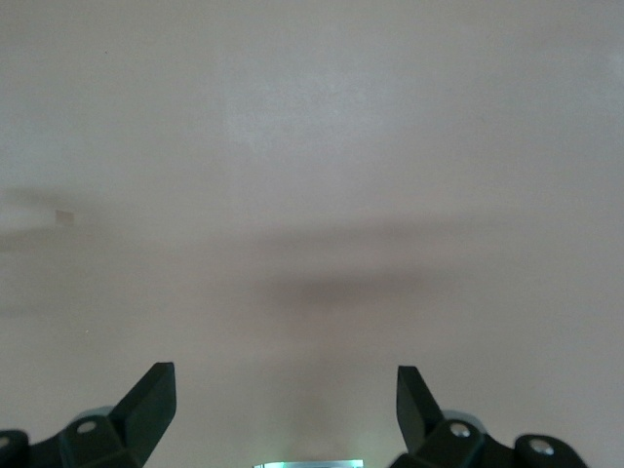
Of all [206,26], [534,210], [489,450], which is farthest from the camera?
[534,210]

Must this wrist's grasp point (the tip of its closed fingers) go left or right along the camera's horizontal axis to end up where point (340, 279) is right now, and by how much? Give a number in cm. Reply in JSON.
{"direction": "right", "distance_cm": 5.2}

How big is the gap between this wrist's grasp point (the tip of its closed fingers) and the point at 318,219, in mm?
427

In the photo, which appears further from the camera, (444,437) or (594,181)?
(594,181)

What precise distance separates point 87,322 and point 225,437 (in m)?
0.311

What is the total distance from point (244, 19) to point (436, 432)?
57.1 cm

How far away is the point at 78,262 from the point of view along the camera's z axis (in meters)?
0.609

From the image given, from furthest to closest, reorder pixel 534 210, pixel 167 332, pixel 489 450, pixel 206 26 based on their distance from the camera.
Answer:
pixel 167 332, pixel 534 210, pixel 206 26, pixel 489 450

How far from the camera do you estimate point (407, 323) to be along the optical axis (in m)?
0.611

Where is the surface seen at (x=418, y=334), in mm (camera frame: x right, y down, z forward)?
(170, 162, 615)

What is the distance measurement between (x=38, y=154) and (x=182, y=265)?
0.910ft

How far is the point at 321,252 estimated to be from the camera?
1.943ft

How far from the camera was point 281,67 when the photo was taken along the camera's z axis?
1.772 feet

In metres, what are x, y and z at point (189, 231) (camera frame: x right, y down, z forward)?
(-0.196, -0.006, 0.593)

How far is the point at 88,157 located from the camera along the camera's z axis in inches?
22.63

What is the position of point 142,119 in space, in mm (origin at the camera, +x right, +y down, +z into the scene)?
(-257, -174, 561)

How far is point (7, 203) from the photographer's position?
0.593 m

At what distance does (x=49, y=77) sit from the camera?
553 mm

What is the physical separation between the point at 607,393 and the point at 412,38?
652mm

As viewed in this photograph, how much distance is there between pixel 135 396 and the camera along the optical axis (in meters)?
0.121

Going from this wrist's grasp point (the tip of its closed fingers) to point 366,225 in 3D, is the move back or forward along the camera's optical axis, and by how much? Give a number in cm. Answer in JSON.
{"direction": "forward", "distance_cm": 41.8}

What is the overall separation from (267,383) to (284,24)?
22.15 inches

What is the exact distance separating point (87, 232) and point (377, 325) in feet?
1.608

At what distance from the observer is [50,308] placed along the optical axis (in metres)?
0.627

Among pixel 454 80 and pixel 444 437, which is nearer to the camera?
pixel 444 437

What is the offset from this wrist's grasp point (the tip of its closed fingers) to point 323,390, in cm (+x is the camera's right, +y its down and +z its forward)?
(2.6, 20.4, 47.7)

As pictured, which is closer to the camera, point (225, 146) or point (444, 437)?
point (444, 437)
